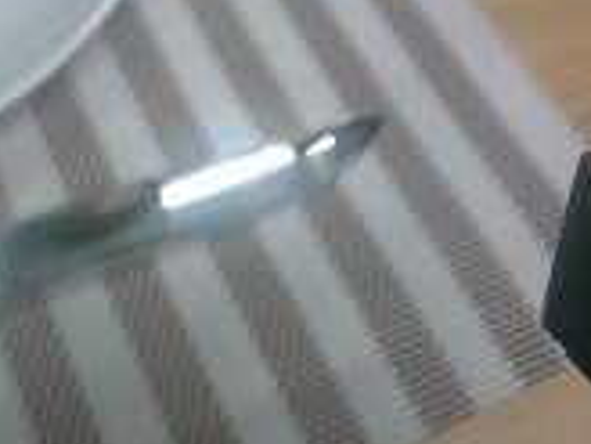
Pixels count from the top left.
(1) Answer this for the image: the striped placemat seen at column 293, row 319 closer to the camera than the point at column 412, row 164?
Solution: Yep
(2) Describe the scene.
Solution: A shiny, pointed object lies across a woven mat with brown and pale stripes, on a light wooden surface. The rim of a white dish shows at the top left. A dark shape, probably part of the gripper, is at the right edge.
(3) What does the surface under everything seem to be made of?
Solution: It seems to be made of light wood or a wood-look material.
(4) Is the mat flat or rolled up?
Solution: Laid flat
